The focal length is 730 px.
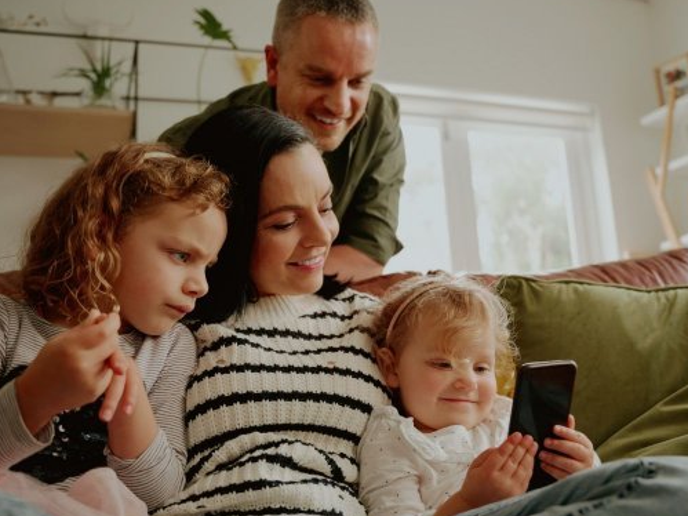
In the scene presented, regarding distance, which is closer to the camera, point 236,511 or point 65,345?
point 65,345

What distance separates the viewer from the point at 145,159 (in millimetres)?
1097

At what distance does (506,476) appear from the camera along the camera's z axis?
848mm

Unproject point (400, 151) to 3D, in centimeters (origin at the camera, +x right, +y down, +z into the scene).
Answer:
(16, -31, 210)

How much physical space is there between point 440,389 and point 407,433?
11 centimetres

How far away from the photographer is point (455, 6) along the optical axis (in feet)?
13.0

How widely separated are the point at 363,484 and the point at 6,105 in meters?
2.24

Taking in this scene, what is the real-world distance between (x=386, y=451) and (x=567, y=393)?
0.85ft

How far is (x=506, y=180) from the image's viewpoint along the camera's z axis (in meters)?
4.13

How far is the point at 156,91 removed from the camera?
3.26m

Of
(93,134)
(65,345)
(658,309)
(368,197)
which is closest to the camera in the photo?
(65,345)

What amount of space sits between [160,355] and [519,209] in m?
3.33

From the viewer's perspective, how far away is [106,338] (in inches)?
30.0

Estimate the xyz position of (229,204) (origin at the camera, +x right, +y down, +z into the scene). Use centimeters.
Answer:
(-17, -8, 112)

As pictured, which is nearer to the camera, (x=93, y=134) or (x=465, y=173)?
(x=93, y=134)

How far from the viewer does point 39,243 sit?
1.09 metres

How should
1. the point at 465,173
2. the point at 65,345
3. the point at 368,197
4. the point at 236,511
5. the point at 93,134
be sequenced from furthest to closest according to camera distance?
the point at 465,173 > the point at 93,134 > the point at 368,197 > the point at 236,511 > the point at 65,345

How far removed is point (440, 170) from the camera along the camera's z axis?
3.95 metres

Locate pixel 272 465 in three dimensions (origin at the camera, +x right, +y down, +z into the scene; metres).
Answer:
(-0.09, 0.27, 0.95)

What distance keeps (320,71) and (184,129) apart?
34 cm

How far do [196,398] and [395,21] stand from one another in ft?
10.2

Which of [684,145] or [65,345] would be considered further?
[684,145]

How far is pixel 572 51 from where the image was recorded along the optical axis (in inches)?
166
